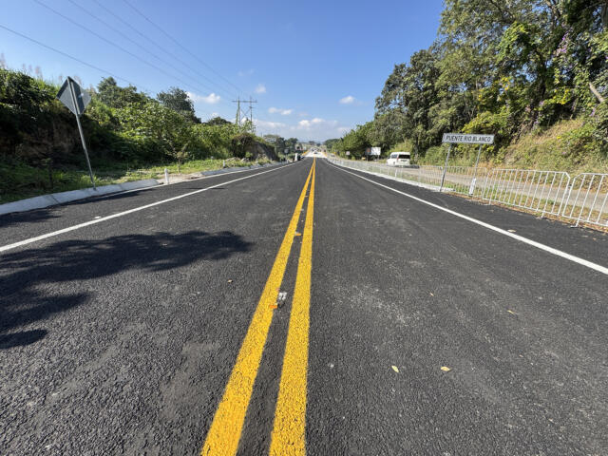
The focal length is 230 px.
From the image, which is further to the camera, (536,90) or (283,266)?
(536,90)

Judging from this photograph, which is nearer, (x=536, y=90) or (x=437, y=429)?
(x=437, y=429)

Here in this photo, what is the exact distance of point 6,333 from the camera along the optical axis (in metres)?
1.62

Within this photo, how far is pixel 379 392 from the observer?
4.33ft

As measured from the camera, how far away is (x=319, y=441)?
108 cm

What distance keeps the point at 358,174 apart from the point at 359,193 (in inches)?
514

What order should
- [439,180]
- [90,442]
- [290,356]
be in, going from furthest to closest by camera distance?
[439,180], [290,356], [90,442]

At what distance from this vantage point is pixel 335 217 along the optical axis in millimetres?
5164

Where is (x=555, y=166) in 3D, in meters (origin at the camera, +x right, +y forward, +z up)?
(13.81, 12.84, 3.37)

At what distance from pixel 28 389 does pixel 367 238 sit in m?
3.68

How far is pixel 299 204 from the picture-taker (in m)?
6.40

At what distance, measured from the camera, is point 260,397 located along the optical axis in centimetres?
126

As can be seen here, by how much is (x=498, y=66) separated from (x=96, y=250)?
2588cm

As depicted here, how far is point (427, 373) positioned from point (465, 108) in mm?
30120

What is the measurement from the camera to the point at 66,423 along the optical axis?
43.7 inches

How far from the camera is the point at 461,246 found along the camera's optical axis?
3598 mm

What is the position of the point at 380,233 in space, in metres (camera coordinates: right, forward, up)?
(1.36, 4.16, -0.09)

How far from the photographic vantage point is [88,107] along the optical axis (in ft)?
53.7

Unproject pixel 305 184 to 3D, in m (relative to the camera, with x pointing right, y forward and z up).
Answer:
(0.07, 11.20, 2.07)

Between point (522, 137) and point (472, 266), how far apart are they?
67.1ft

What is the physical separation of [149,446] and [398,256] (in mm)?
2984

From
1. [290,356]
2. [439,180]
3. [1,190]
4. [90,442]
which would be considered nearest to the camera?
[90,442]

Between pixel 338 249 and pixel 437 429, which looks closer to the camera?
pixel 437 429
